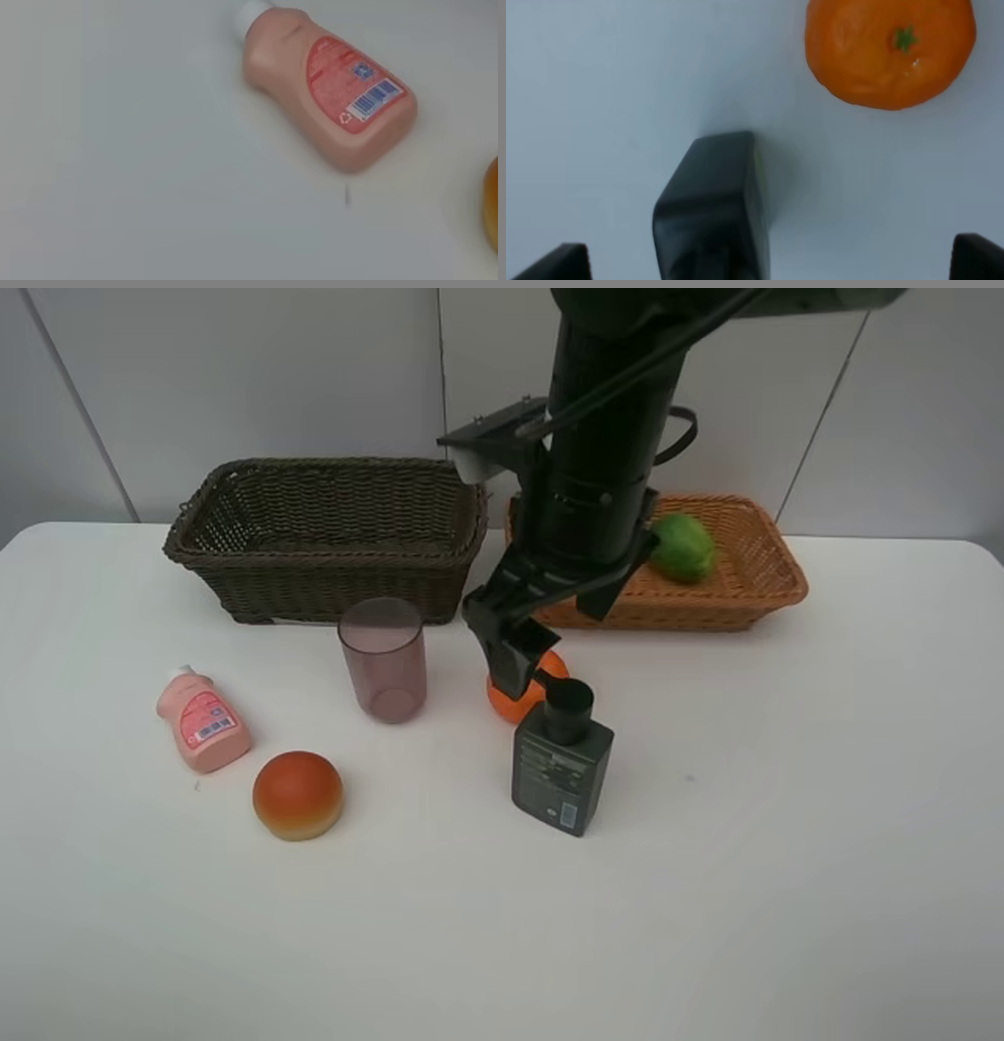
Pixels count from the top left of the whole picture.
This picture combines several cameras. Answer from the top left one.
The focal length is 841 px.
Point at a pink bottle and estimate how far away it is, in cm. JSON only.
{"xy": [327, 81], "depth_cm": 41.8}
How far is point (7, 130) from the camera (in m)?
0.439
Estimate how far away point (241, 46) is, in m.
0.472
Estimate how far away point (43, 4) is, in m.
0.492
